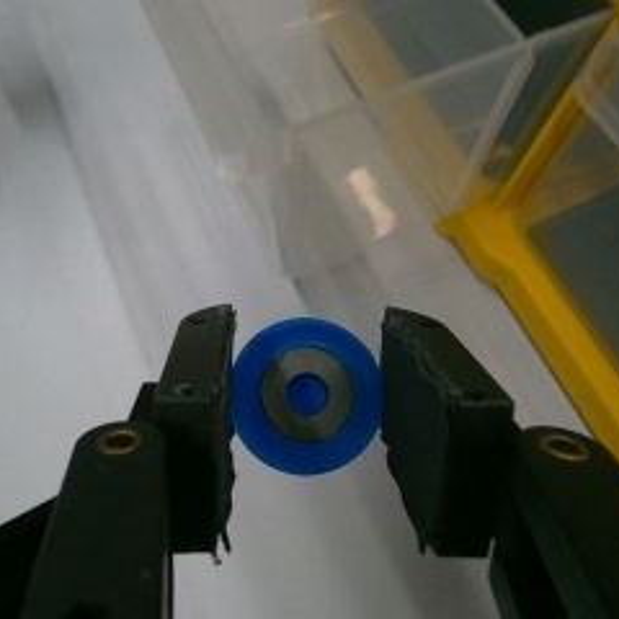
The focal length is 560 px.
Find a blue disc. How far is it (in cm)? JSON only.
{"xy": [308, 380], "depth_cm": 8.6}
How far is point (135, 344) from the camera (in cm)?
21.4
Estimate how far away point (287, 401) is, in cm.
8.5
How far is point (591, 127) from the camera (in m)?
0.159
